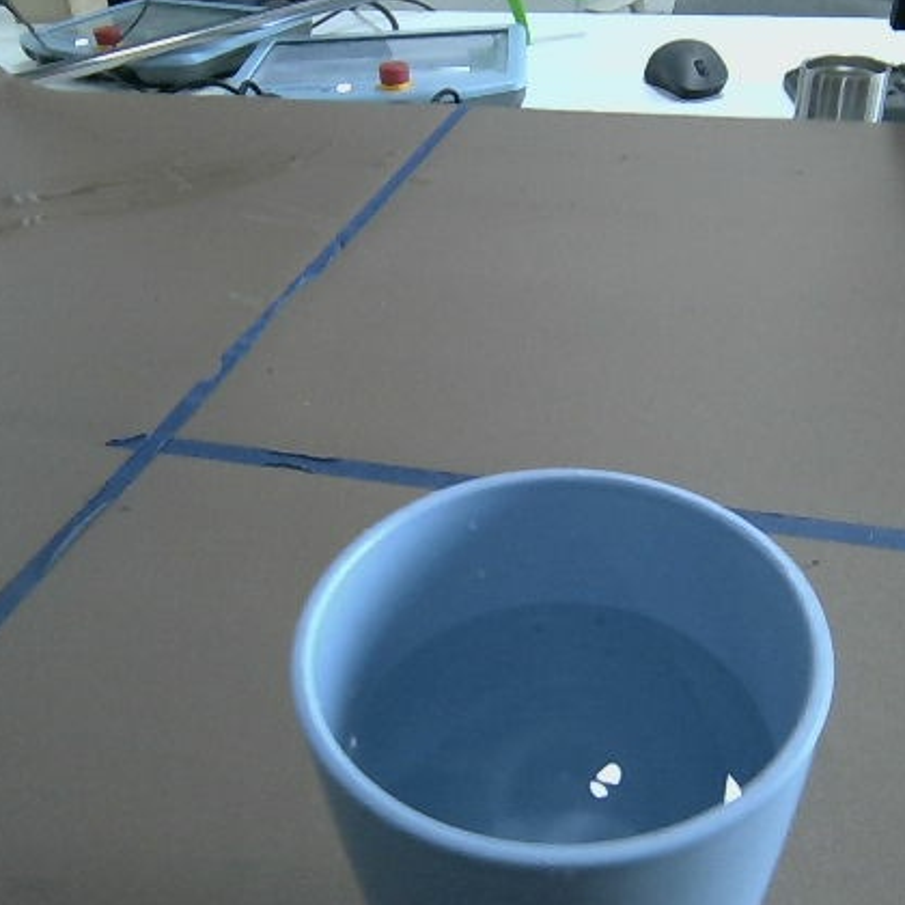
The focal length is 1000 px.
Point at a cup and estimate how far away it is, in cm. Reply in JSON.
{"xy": [561, 673], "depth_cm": 19.8}
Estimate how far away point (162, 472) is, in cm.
36.3
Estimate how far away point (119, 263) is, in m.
0.51
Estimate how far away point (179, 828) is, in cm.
24.4
